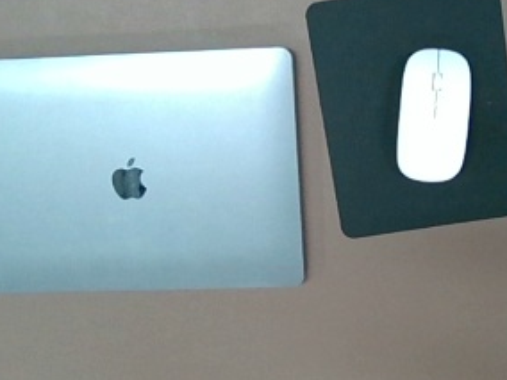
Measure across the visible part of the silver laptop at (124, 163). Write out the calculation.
Physical size ≈ 20.9 cm
Edge pixels: (120, 56), (130, 287)
Size in the image = √((130 − 120)² + (287 − 56)²) = 231 px
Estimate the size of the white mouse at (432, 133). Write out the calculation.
Physical size ≈ 10.9 cm
Edge pixels: (428, 180), (440, 48)
Size in the image = √((440 − 428)² + (180 − 48)²) = 133 px
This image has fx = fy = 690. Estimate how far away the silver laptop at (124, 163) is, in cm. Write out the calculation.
Depth = focal length × physical size / size in the image = 690 × 20.9 / 231 = 62.4 cm
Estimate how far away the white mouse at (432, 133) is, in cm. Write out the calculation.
Depth = focal length × physical size / size in the image = 690 × 10.9 / 133 = 56.5 cm
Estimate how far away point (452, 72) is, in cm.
56.8
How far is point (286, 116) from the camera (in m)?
0.595
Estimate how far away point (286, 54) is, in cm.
58.5
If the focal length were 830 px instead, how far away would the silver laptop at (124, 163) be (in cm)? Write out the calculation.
Depth = focal length × physical size / size in the image = 830 × 20.9 / 231 = 75.1 cm
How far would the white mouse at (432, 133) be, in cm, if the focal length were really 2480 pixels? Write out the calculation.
Depth = focal length × physical size / size in the image = 2480 × 10.9 / 133 = 203.2 cm
